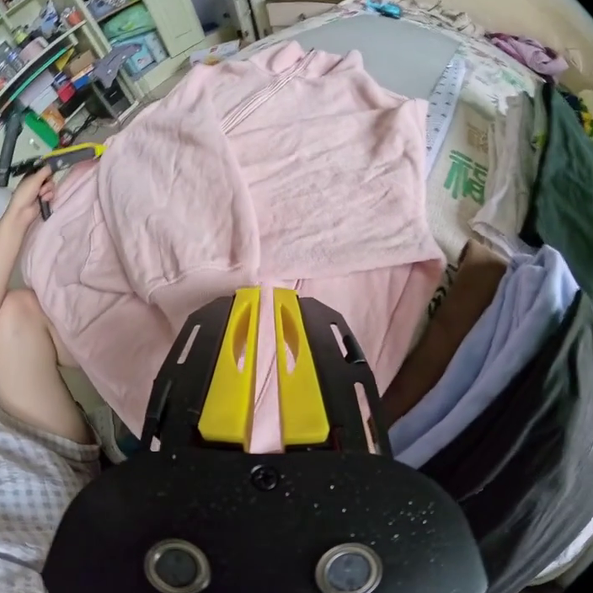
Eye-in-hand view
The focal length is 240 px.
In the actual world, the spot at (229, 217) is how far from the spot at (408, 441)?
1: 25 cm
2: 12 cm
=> 1
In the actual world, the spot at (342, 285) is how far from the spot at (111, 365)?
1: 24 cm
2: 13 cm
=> 1
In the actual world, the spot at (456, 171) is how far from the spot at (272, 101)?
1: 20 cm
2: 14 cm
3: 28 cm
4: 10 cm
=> 3
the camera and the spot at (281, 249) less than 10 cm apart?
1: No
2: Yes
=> 1
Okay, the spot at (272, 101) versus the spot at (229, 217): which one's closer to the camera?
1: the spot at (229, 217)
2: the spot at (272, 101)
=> 1
